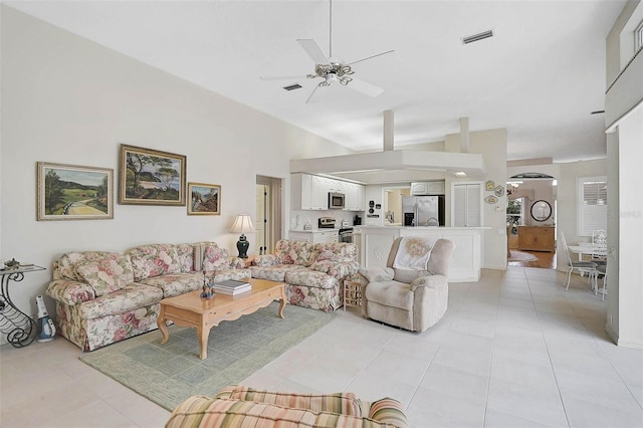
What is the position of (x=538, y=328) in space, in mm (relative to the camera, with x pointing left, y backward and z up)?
(-2506, -3578, -1320)

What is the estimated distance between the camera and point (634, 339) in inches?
118

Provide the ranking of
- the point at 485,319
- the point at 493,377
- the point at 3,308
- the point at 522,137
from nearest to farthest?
the point at 493,377 < the point at 3,308 < the point at 485,319 < the point at 522,137

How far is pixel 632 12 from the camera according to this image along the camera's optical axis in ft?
9.00

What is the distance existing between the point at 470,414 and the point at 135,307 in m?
3.17

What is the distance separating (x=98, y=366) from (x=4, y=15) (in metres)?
3.47

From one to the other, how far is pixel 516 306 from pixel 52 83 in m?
6.39

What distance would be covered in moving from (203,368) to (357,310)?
2174mm

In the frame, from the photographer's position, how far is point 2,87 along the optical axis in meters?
3.02

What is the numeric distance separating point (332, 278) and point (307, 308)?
0.54 metres

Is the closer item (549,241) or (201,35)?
(201,35)

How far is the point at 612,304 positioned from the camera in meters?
3.27

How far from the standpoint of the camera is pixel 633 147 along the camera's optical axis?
3.03 metres

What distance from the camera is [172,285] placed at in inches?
141

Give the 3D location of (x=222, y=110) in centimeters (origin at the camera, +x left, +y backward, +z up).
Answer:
(169, -527, 177)

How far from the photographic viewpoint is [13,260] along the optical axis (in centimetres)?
299

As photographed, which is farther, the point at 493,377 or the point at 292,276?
the point at 292,276

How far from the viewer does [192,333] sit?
337 cm

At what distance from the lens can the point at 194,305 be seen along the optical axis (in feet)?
9.45

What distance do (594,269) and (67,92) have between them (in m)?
7.91

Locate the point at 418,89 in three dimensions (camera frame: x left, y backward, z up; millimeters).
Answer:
(-1547, -4934, 1980)

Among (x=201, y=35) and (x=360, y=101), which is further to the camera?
(x=360, y=101)

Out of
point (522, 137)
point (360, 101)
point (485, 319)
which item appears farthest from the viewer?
point (522, 137)
